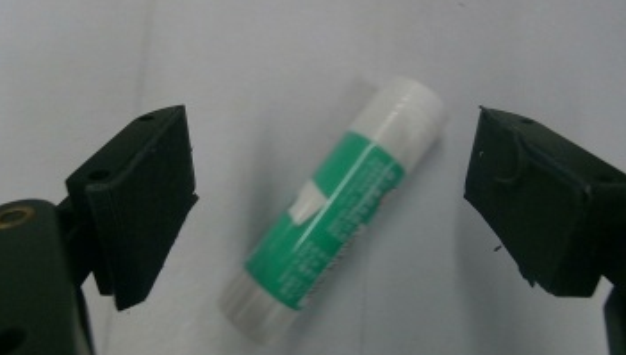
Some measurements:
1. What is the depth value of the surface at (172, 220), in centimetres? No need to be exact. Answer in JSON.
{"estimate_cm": 9}
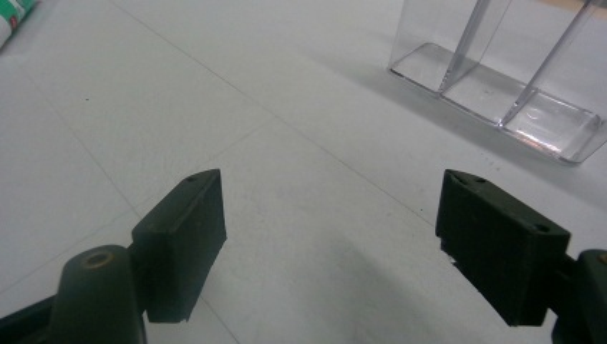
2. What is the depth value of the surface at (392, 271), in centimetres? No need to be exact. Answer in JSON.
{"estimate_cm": 13}
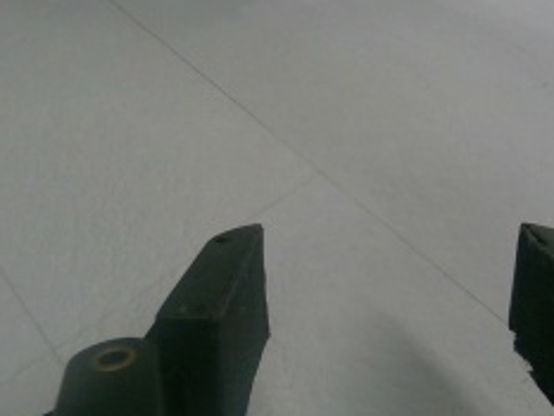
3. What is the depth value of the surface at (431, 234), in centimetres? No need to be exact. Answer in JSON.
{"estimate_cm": 15}
